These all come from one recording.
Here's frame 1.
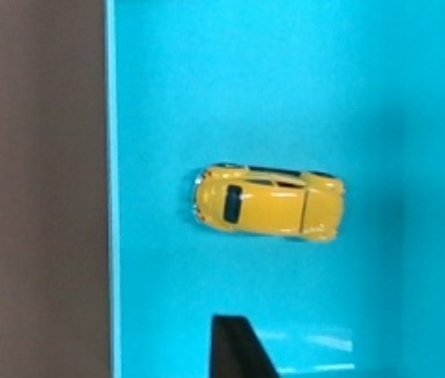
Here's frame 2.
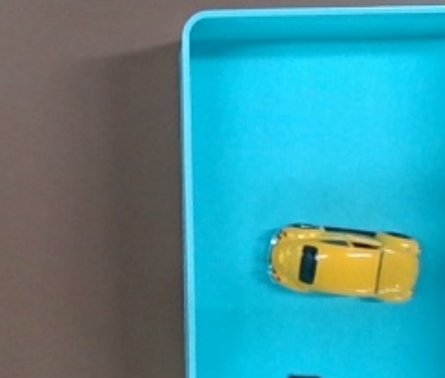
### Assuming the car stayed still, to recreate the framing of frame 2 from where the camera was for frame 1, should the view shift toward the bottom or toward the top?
toward the top

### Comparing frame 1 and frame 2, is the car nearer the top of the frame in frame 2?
no

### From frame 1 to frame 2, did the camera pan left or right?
left

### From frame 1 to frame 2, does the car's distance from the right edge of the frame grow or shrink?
shrink

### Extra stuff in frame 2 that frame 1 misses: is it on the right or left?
left

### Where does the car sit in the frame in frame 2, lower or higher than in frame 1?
lower

